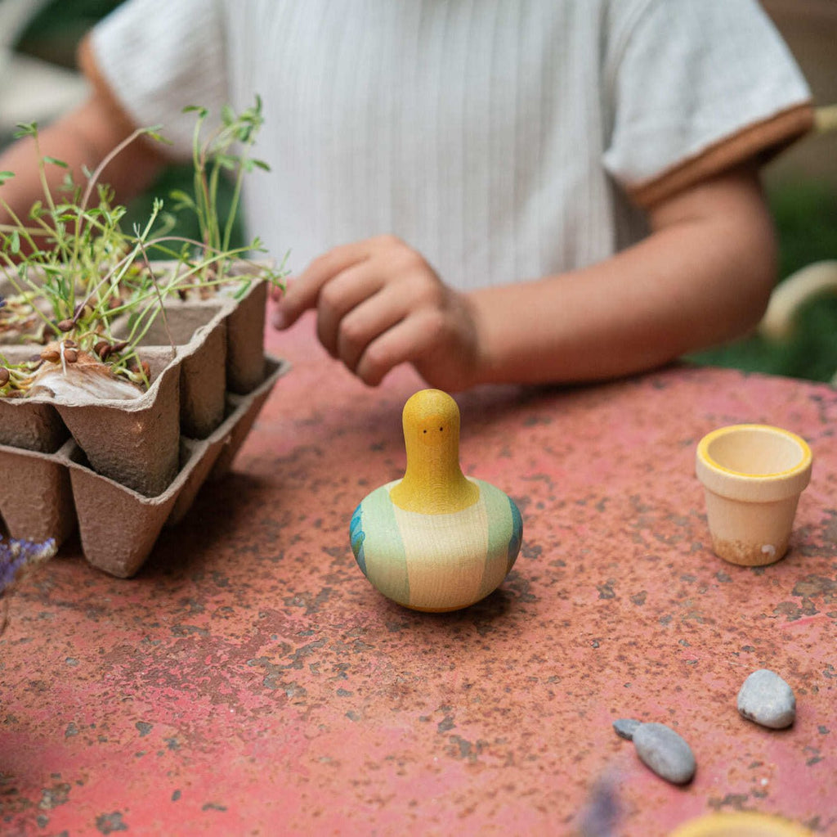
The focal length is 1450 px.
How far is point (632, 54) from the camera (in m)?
0.721
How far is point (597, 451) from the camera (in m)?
0.617
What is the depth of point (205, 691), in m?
0.490
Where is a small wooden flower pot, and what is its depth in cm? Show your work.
Pixel: (753, 489)
Opposite edges: (747, 564), (756, 425)
Size in pixels = √((756 - 747)² + (564 - 425)²) = 139 px
Real size ≈ 5.1 cm
Depth = focal length · real size / size in pixels = 1450 · 5.1 / 139 = 53.2 cm
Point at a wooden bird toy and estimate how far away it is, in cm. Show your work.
Pixel: (435, 520)
Opposite edges: (428, 389), (440, 611)
Size in pixels = √((440 - 428)² + (611 - 389)²) = 222 px
Real size ≈ 7.7 cm
Depth = focal length · real size / size in pixels = 1450 · 7.7 / 222 = 50.3 cm
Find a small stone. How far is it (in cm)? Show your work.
Pixel: (664, 753)
Opposite edges: (637, 726), (691, 778)
Size in pixels = √((691 - 637)² + (778 - 726)²) = 75 px
Real size ≈ 2.3 cm
Depth = focal length · real size / size in pixels = 1450 · 2.3 / 75 = 44.5 cm
